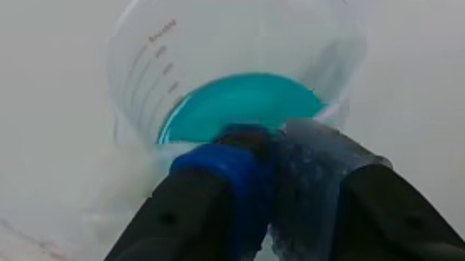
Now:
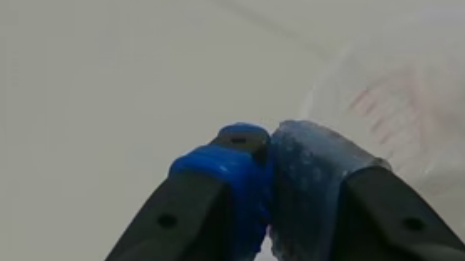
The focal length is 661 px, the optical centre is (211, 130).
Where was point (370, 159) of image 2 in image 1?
on the gripper
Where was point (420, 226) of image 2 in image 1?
on the gripper
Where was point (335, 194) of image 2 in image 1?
on the gripper
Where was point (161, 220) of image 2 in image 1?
on the gripper
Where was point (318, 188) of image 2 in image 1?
on the gripper
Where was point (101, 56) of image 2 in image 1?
out of view
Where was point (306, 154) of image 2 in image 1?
on the gripper
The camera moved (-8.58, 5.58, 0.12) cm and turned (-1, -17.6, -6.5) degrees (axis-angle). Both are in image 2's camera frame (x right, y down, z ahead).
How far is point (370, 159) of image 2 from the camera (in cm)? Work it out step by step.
Match in image 1: it moves with the camera, so can't triangulate
Depth: about 10.6 cm
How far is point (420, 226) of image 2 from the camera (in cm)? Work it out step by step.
Match in image 1: it moves with the camera, so can't triangulate
Depth: about 8.9 cm
